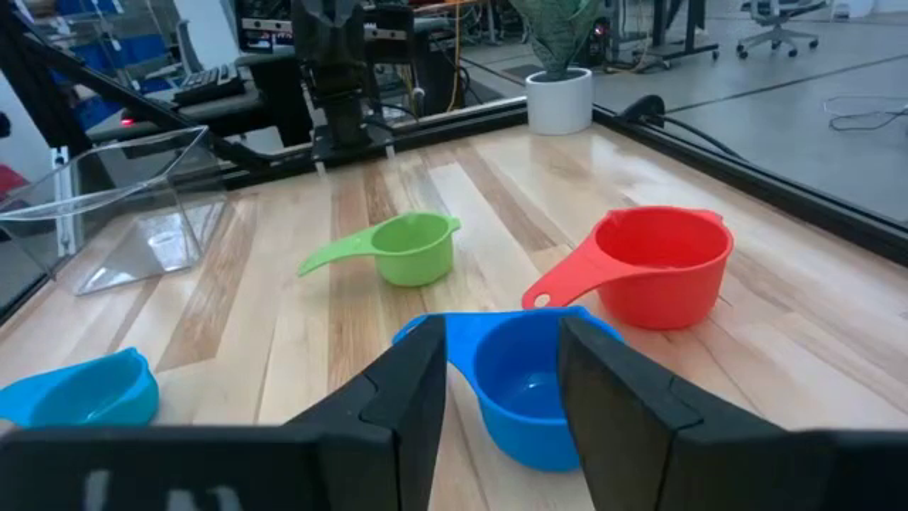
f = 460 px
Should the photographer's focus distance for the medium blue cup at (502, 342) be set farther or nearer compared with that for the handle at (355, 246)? Nearer
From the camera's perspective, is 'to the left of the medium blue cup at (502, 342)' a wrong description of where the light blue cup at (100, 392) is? No
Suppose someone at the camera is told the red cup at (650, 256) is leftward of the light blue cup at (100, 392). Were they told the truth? No
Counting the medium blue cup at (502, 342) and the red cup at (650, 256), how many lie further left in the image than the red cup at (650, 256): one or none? One
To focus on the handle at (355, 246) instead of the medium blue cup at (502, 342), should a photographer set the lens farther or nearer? Farther
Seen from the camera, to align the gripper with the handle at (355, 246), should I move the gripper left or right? Left
